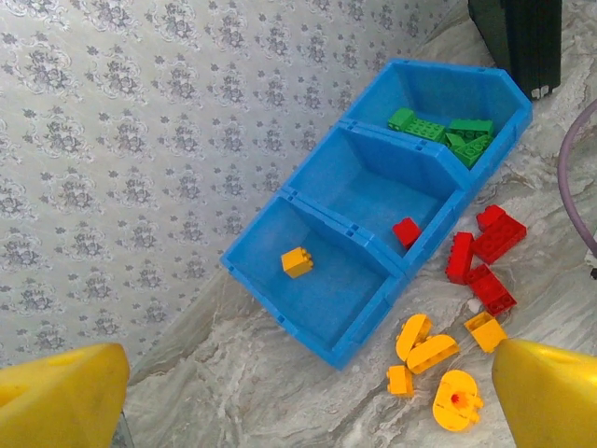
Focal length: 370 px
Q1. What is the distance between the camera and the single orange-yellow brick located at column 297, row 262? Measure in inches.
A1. 23.8 in.

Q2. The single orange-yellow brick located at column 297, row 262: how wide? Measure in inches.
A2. 2.0 in.

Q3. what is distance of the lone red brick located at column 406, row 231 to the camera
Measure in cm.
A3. 52.9 cm.

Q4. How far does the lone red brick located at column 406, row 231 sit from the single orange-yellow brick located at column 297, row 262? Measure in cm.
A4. 18.3 cm.

